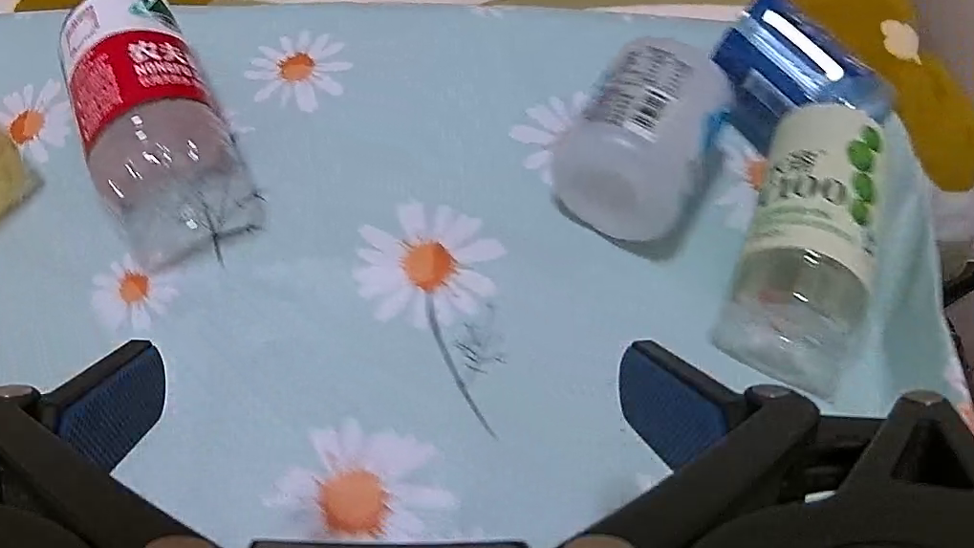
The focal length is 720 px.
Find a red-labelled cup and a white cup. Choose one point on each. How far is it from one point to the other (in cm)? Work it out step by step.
Red-labelled cup: at (150, 127), depth ~ 27.0 cm
White cup: at (644, 142), depth ~ 25.7 cm
Difference in the image plane ~ 19.1 cm
Depth difference = 27.0 - 25.7 = 1.3 cm
Straight-line distance = sqrt(difference in the image plane**2 + depth difference**2) = sqrt(19.1**2 + 1.3**2) = 19.1 cm
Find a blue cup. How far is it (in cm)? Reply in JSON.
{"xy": [797, 60], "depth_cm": 28.2}
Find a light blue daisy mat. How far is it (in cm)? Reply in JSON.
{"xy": [327, 261], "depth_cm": 29.7}
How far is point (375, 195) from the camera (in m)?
0.31
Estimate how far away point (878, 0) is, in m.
0.47
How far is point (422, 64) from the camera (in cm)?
35.6
